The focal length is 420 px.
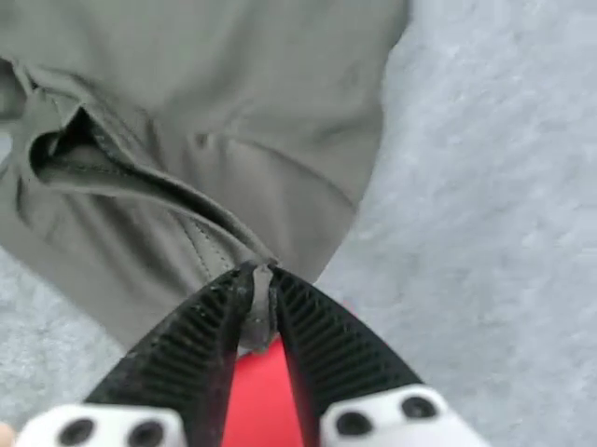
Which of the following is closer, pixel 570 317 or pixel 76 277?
pixel 76 277

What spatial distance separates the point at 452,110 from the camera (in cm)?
24.0

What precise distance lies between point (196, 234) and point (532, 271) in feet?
0.710

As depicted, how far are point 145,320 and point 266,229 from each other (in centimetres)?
7.5

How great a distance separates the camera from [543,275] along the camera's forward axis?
0.280m

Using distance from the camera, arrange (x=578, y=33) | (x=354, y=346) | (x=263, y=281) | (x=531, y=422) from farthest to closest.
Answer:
(x=531, y=422) → (x=578, y=33) → (x=263, y=281) → (x=354, y=346)

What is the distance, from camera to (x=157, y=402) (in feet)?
0.265

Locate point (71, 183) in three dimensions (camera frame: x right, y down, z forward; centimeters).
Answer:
(-9.6, -1.5, 18.5)

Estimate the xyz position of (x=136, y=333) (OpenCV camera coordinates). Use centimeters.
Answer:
(-7.9, 5.9, 21.4)

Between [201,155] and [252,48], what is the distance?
0.187 feet

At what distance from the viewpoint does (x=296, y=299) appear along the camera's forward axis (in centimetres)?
11.5

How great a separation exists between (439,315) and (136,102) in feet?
0.700

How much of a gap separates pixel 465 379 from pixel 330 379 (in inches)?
9.27

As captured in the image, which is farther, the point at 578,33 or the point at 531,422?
the point at 531,422

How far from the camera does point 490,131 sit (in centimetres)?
24.8

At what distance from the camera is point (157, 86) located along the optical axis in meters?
0.198

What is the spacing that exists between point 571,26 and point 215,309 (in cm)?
26.4

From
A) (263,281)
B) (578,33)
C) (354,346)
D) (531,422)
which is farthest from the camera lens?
(531,422)

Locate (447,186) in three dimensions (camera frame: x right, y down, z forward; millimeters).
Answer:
(91, -18, 250)

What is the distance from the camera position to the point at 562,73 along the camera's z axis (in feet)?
0.823

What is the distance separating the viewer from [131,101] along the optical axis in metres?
0.198

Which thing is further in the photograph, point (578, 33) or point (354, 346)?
point (578, 33)

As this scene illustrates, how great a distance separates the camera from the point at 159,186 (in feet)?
0.643
